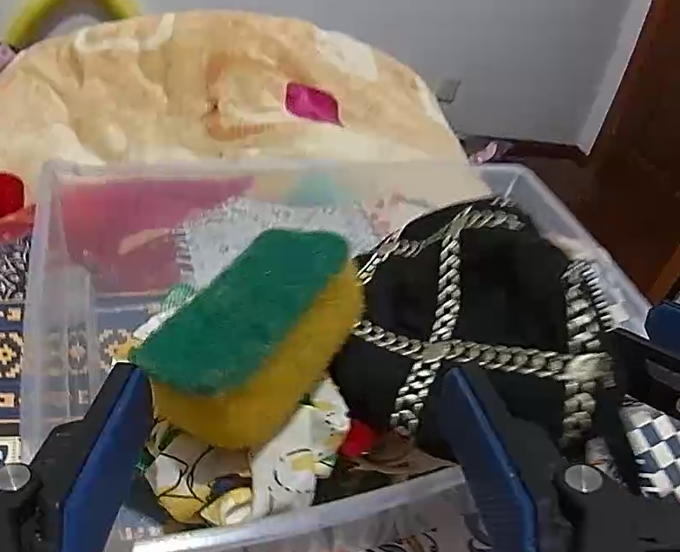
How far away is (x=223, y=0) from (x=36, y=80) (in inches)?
36.13

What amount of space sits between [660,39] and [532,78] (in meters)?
0.634

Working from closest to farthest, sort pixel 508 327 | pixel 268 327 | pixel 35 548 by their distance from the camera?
pixel 35 548 → pixel 268 327 → pixel 508 327

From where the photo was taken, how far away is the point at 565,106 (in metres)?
2.155

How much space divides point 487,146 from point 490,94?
1.634 ft

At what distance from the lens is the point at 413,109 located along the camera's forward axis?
2.699 ft

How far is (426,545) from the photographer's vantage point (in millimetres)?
200

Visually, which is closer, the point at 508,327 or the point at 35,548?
the point at 35,548

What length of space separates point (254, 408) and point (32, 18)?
1496 mm

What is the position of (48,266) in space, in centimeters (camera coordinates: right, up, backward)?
(-9.9, 0.2, -16.3)

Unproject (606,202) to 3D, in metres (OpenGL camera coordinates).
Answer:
(1.232, 0.317, -2.221)

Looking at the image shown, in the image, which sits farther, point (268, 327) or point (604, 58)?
point (604, 58)

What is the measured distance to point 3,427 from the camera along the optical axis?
0.187 meters

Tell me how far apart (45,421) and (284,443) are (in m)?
0.066

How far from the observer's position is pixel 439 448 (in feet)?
0.496

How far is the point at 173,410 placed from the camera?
0.131 meters

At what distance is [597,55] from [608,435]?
93.46 inches

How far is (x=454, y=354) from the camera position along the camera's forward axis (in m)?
0.159

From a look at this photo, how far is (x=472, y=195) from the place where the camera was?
293mm

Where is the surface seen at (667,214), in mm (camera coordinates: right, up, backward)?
(1359, 226, -1896)

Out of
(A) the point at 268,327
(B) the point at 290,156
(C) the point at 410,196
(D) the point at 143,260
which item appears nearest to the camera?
(A) the point at 268,327

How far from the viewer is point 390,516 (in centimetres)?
14.8

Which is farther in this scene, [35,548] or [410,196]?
[410,196]
